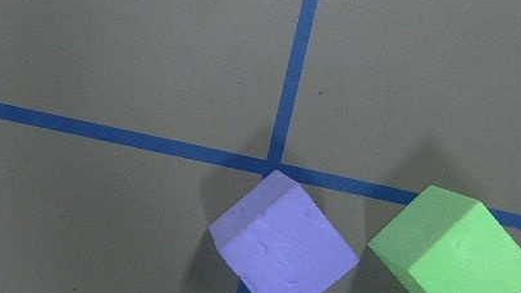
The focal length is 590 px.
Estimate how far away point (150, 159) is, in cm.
38.6
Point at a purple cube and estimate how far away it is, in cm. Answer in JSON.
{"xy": [274, 237], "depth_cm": 33.6}
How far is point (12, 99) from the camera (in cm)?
37.7
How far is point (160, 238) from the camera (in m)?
0.387
